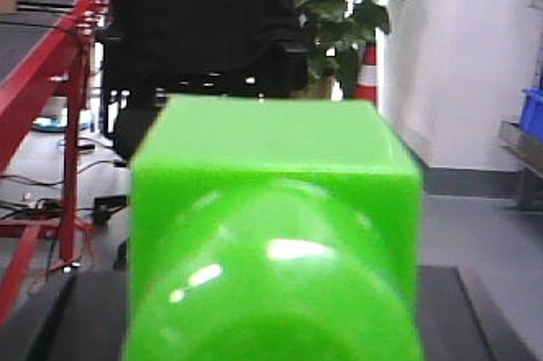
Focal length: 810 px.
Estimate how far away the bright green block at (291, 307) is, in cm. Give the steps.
True span ~ 2.9 cm
Edges: (128, 307), (414, 307)
Span in pixels = 414 - 128 = 286 px
Distance = focal length * true span / span in pixels = 810 * 2.9 / 286 = 8.2 cm
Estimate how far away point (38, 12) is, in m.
2.109
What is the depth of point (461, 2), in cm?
309.3
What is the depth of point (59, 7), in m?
2.199
